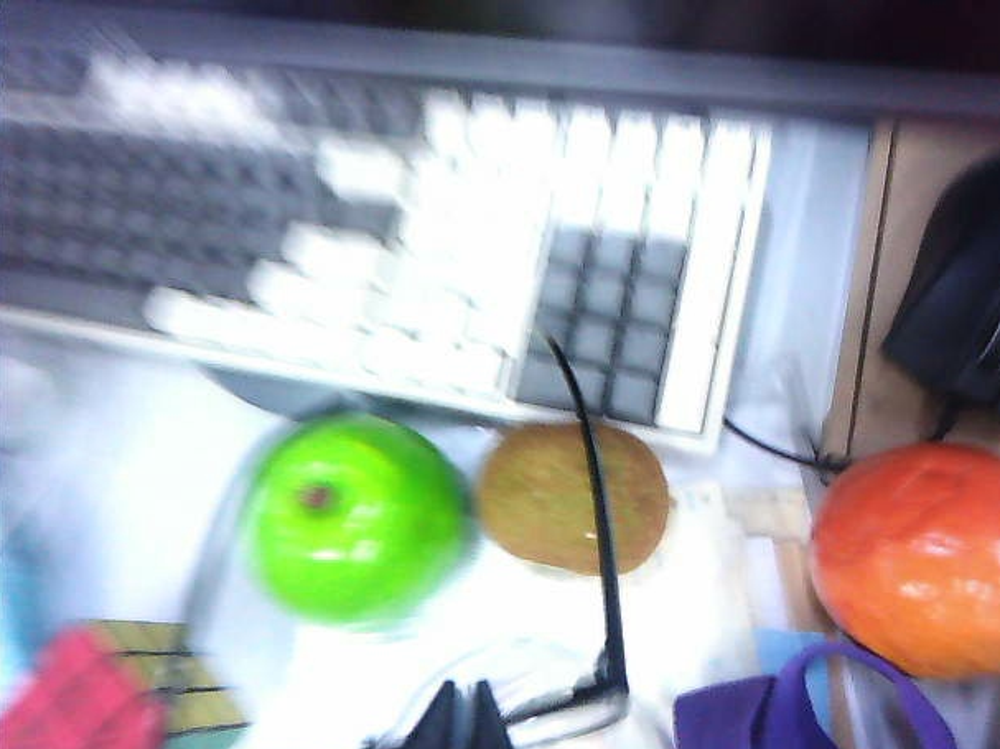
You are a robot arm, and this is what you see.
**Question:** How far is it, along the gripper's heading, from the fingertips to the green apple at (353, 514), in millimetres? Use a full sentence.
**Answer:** In the pointing direction, the distance still to close between the jaws and the green apple at (353, 514) is 128 millimetres.

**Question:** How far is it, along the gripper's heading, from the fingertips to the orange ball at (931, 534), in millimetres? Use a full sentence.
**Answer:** In the pointing direction, the distance still to close between the jaws and the orange ball at (931, 534) is 106 millimetres.

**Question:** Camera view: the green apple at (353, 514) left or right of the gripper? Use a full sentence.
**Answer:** Measured against the claw, the green apple at (353, 514) lies left.

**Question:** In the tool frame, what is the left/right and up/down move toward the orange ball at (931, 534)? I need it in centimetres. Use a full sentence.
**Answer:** Aligning the claw with the orange ball at (931, 534) in the gripper's own frame takes 12.3 centimetres right and 6.8 centimetres down.

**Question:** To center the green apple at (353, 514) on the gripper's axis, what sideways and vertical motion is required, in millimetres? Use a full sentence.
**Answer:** The alignment correction needed for the green apple at (353, 514) in the gripper's own frame is 54 millimetres left and 83 millimetres down.

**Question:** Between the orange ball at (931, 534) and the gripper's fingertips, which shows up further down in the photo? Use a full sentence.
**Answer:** The gripper's fingertips are further down in the photo.

